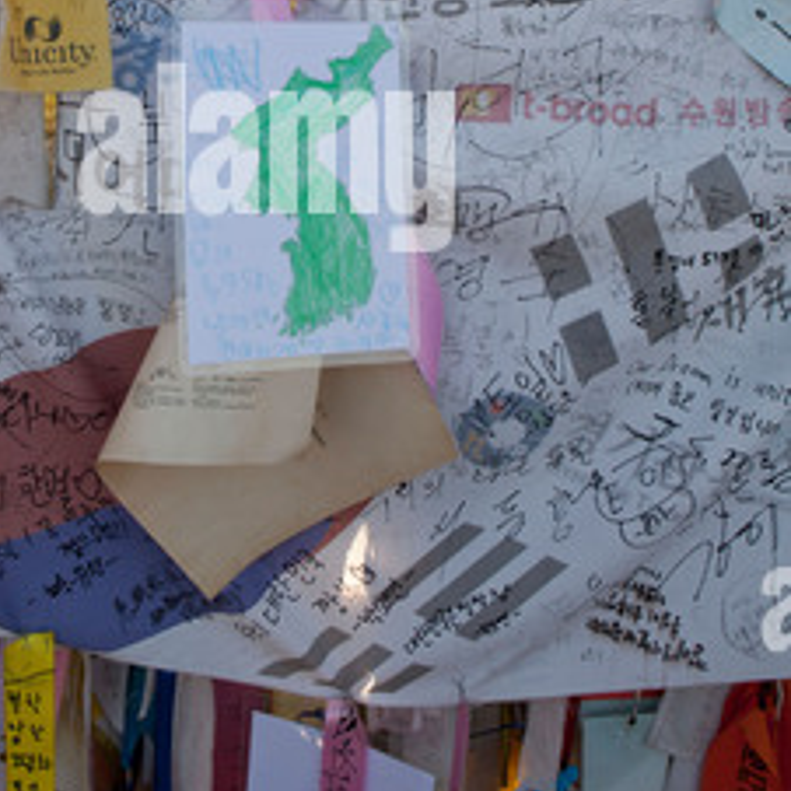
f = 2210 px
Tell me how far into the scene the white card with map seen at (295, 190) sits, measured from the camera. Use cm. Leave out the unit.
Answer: 117.1
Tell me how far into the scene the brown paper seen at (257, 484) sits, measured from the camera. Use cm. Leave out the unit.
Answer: 120.6
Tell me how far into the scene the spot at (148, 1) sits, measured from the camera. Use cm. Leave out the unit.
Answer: 118.9
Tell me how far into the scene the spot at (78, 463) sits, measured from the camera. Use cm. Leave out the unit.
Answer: 122.4
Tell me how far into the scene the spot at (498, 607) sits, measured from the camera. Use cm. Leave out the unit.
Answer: 122.6
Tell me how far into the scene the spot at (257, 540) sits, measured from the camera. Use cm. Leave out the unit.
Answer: 121.0
